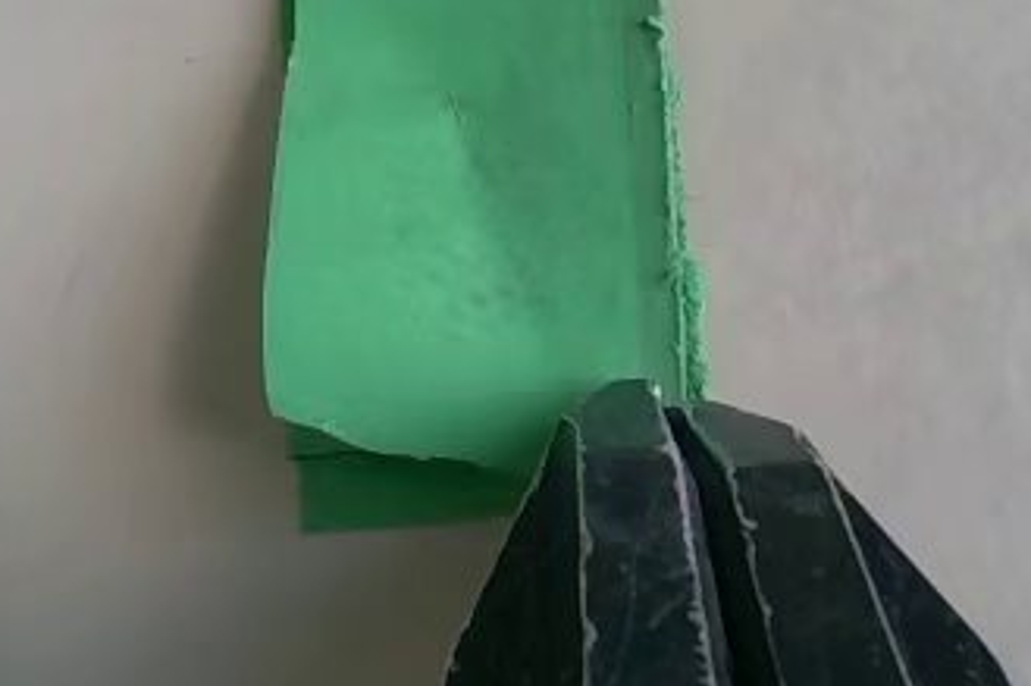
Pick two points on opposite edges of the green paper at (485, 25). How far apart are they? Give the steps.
Physical size ≈ 3.6 cm
Opposite edges: (291, 39), (660, 14)
Apparent size = √((660 - 291)² + (39 - 14)²) = 370 px
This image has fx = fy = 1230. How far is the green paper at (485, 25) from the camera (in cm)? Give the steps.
Distance = focal length × physical size / apparent size = 1230 × 3.6 / 370 = 12.0 cm
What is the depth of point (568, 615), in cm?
6.5
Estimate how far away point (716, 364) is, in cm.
10.8
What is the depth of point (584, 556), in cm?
6.9
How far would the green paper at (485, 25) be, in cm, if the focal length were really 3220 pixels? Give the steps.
Distance = focal length × physical size / apparent size = 3220 × 3.6 / 370 = 31.3 cm
